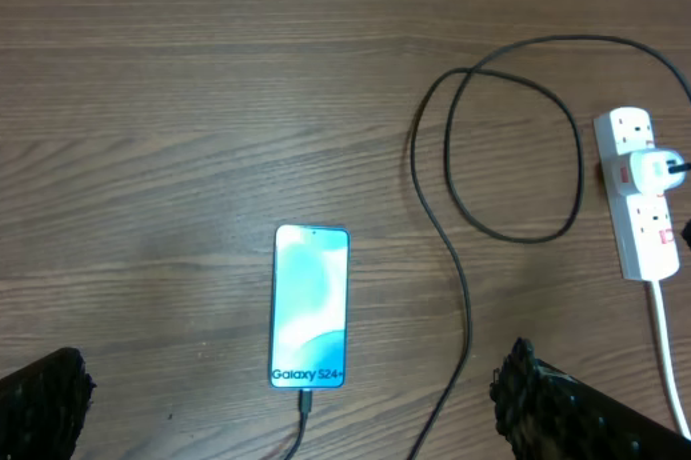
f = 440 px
**What width must the gripper clear to close on the phone at pixel (314,247)? Measure in mm. Digits only.**
74

**Measure the phone at pixel (314,247) for me, longest side. Measure in mm. Digits only.**
158

**What's the depth of the socket at pixel (648,254) in this frame? Measure in mm. Digits only.**
502

**how far is it the socket at pixel (648,254) to the phone at pixel (314,247)
Measure in mm. Digits only.**
400

